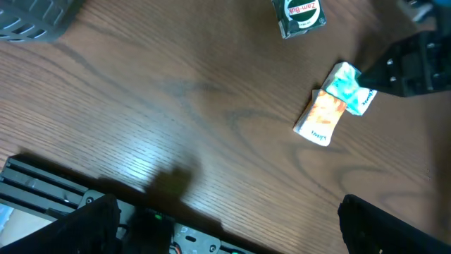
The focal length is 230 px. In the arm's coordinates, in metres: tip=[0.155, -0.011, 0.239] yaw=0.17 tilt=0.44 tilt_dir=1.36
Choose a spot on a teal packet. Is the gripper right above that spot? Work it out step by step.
Teal packet: at (340, 85)
Spot straight below the gripper: (197, 140)
Gap right in the image ≈ 0.212 m
Gap up in the image ≈ 0.086 m
Image right, in the arm's axes = (cos(yaw), sin(yaw)) = (cos(0.17), sin(0.17)) = (0.986, 0.169)
Image up, in the arm's axes = (-sin(yaw), cos(yaw)) = (-0.169, 0.986)
Move = gap right × image right + gap up × image up = 0.212 × (0.986, 0.169) + 0.086 × (-0.169, 0.986) = (0.194, 0.121) m
Target = tip + move = (0.155, -0.011) + (0.194, 0.121) = (0.349, 0.110) m
Distance to move = √(0.194² + 0.121²) = 0.229 m
Lined up (within 0.02 m)? 0.229 ≥ 0.02, so no
